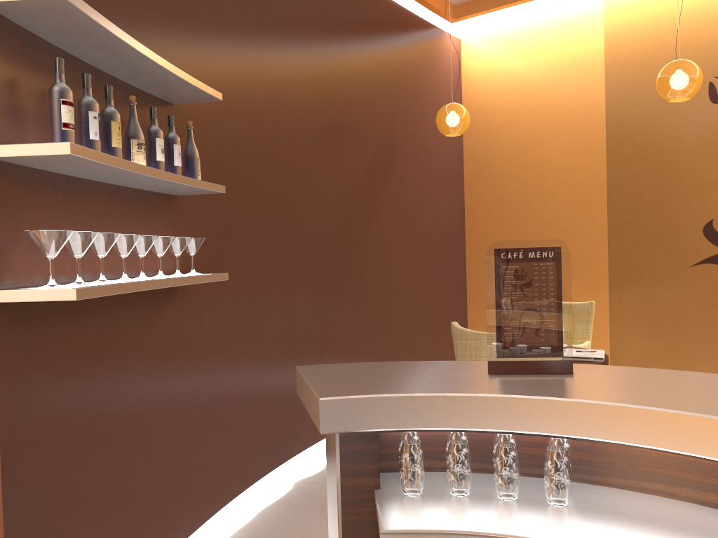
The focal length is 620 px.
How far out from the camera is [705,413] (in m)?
1.42

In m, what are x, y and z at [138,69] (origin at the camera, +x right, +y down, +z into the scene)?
(-0.87, -0.79, 2.46)

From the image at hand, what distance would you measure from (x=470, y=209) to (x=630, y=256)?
5.72 ft

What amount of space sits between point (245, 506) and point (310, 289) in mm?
1540

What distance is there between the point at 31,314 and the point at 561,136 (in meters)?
5.41

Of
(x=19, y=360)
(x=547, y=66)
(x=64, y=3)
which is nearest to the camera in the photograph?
(x=64, y=3)

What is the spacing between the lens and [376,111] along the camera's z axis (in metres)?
5.45

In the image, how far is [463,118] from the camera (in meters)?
5.34

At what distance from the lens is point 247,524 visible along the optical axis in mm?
3450

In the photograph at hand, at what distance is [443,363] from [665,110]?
4624mm

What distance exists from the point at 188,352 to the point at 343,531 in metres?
1.62

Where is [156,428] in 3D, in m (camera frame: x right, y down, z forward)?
(-0.92, 0.72, 2.82)

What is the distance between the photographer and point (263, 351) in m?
3.92

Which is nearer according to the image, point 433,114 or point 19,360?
point 19,360

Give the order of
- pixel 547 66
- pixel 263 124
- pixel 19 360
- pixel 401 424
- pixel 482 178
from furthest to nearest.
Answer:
1. pixel 482 178
2. pixel 547 66
3. pixel 263 124
4. pixel 19 360
5. pixel 401 424

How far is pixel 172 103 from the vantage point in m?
3.02

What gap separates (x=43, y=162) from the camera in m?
1.91

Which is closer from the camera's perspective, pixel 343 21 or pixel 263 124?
pixel 263 124

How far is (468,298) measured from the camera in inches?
271

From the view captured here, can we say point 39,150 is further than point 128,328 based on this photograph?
No

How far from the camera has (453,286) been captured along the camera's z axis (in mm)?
6651

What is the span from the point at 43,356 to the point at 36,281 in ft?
0.81

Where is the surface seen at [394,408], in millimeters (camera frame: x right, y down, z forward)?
(97, 382, 1699)
